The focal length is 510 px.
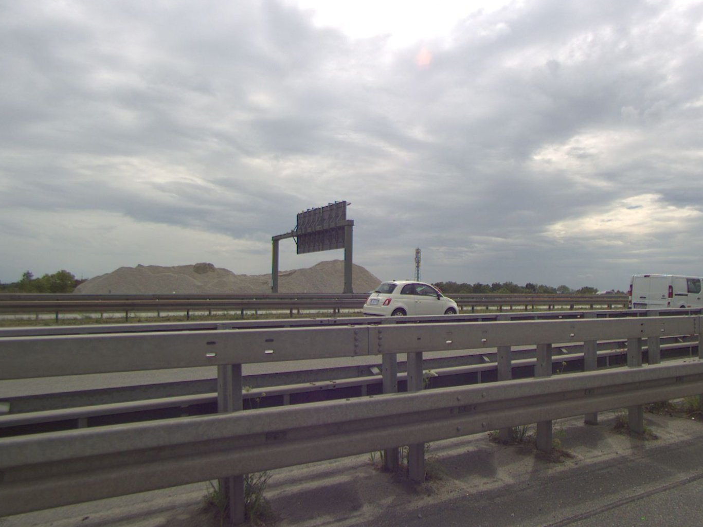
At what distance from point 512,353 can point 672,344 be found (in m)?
2.77

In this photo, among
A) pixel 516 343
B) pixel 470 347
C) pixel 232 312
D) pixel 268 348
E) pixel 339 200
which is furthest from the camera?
pixel 339 200

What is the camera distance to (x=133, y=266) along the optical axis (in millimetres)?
78545

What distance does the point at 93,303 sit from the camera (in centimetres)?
1664

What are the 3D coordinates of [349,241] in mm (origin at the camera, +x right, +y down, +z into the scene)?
(-159, -1827, 44077)

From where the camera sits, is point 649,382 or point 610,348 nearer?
point 649,382

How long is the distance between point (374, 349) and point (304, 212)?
1943 inches

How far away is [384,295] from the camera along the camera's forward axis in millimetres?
16289

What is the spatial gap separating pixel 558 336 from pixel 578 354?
4.88 feet

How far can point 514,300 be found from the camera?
26700 mm

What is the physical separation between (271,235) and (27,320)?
41310 millimetres

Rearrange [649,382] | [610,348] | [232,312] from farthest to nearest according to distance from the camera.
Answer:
1. [232,312]
2. [610,348]
3. [649,382]

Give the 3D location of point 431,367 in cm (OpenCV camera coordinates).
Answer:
(76, 95, 476)

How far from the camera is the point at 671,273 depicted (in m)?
20.4

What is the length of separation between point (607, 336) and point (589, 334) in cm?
23

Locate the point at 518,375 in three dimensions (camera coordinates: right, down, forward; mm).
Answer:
(1710, 1098, 5096)

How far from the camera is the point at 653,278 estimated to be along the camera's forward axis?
1968 cm

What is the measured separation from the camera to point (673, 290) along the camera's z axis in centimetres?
2041

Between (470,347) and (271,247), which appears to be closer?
(470,347)

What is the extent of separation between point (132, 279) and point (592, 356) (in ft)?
256

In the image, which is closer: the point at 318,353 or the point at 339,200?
the point at 318,353

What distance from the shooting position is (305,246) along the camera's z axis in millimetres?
51547

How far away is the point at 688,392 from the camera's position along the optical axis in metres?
4.74
